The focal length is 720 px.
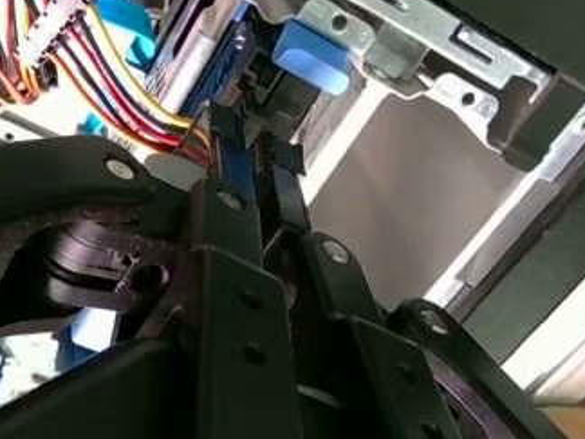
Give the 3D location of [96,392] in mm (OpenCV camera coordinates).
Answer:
(-21, 19, 75)

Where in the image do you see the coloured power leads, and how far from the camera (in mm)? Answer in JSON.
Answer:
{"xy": [94, 46], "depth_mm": 146}

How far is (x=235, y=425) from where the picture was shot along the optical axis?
0.071 m

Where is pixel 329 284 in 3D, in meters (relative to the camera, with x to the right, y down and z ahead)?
(0.006, 0.010, 0.117)

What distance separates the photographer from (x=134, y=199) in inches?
4.16

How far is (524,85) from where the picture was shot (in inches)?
6.37

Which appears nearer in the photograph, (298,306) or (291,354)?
(291,354)

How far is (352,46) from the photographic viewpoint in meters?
0.157

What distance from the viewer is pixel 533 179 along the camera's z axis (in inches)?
6.75

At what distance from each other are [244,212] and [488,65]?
66 millimetres

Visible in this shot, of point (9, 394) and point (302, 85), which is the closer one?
point (302, 85)

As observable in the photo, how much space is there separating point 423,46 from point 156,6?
0.387 feet

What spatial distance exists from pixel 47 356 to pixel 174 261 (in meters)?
0.284

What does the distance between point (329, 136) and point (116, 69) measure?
55mm

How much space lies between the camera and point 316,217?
1.041 feet

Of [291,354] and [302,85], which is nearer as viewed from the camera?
[291,354]

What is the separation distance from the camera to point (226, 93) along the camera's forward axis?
0.164m

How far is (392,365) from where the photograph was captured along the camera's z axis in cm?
9.7
